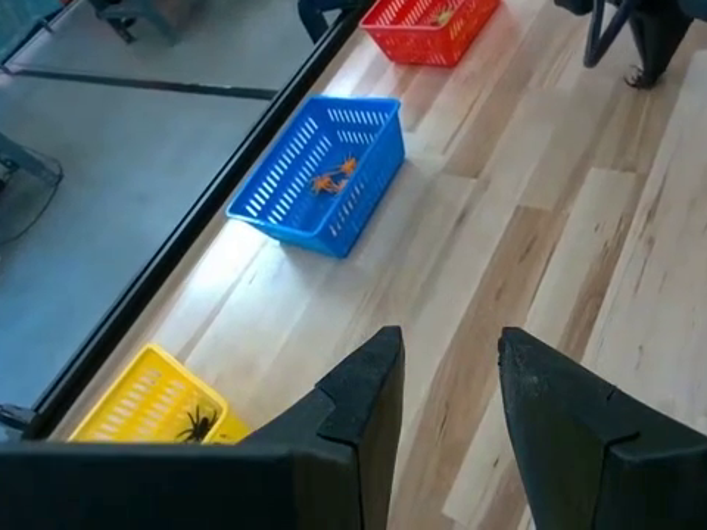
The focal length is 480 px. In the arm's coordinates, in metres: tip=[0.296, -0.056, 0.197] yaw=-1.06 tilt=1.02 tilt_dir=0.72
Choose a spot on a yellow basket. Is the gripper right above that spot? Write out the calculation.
Yellow basket: at (149, 404)
Spot straight below the gripper: (551, 508)
Error right in the picture ≈ -0.295 m
Error up in the picture ≈ 0.086 m
Picture right, in the arm's axes = (cos(yaw), sin(yaw)) = (cos(-1.06), sin(-1.06)) = (0.489, -0.872)
Picture up, in the arm's axes = (-sin(yaw), cos(yaw)) = (0.872, 0.489)
Move = error right * picture right + error up * picture up = -0.295 * (0.489, -0.872) + 0.086 * (0.872, 0.489) = (-0.069, 0.299) m
Target = tip + move = (0.296, -0.056) + (-0.069, 0.299) = (0.227, 0.243) m
Length of the move = sqrt((-0.069)^2 + 0.299^2) = 0.307 m
Lined up (within 0.02 m)? 0.307 >= 0.02, so no
